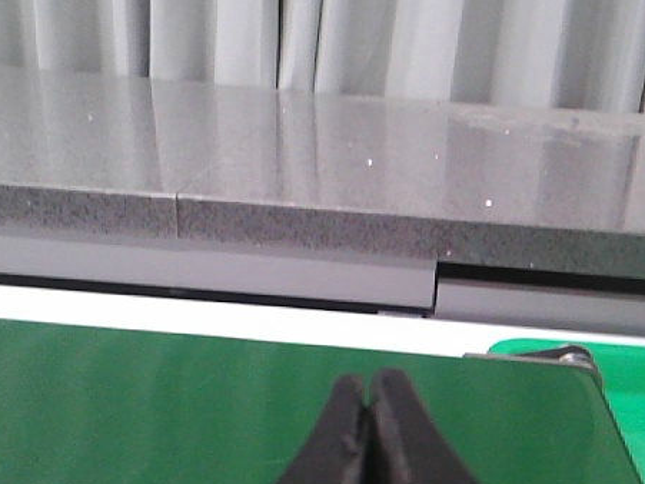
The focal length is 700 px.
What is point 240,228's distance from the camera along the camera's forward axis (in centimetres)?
59.5

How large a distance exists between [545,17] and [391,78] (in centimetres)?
25.6

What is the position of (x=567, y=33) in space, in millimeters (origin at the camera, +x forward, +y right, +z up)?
(1073, 380, 323)

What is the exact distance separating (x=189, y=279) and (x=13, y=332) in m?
0.214

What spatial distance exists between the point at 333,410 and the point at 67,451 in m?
0.262

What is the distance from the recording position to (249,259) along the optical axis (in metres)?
0.612

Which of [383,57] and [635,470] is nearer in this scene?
[635,470]

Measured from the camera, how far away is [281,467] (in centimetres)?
31.4

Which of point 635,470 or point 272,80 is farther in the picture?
point 272,80

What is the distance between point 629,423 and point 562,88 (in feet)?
2.519

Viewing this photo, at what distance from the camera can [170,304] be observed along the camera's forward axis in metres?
0.615

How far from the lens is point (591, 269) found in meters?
0.565

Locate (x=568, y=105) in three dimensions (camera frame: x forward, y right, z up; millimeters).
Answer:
(1131, 402, 224)

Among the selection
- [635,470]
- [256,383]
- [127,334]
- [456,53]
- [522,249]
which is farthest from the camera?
[456,53]

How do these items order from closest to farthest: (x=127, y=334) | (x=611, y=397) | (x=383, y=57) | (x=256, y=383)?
(x=256, y=383) → (x=127, y=334) → (x=611, y=397) → (x=383, y=57)

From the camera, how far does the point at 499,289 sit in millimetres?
594

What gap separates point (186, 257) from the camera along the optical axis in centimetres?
61.8

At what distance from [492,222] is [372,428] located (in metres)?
0.491

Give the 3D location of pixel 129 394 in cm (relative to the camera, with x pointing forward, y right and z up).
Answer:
(36.5, -9.7, -7.7)

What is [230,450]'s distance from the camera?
32.5cm

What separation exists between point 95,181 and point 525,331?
0.391 metres

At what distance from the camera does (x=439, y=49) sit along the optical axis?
3.538 ft
